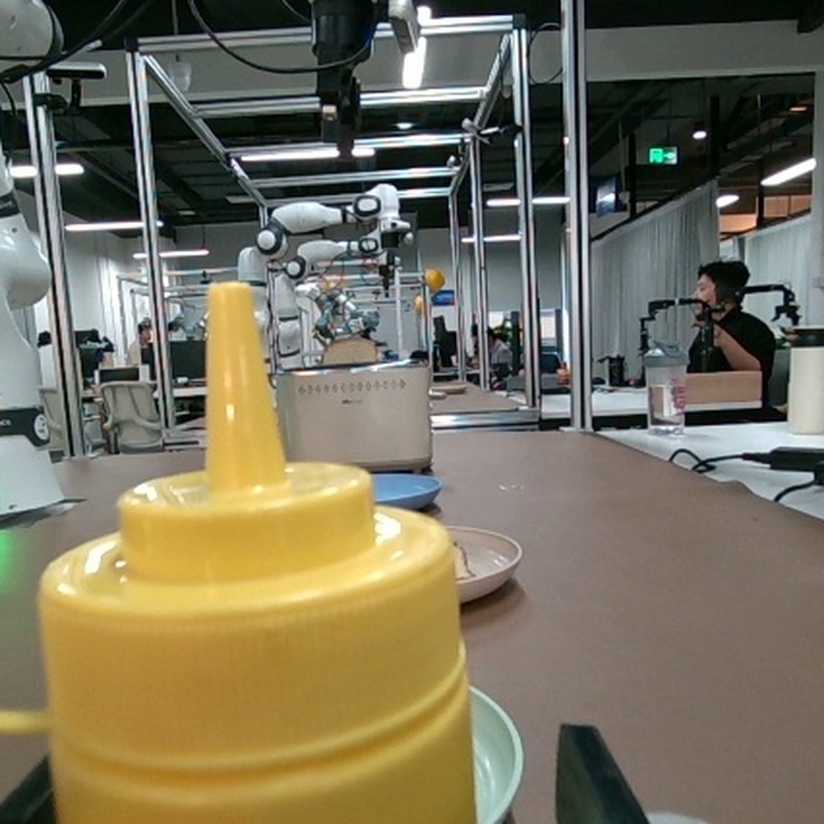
How far is it from the fingertips to the yellow squeeze bottle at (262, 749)?
A: 0.04 m
B: 0.08 m
B
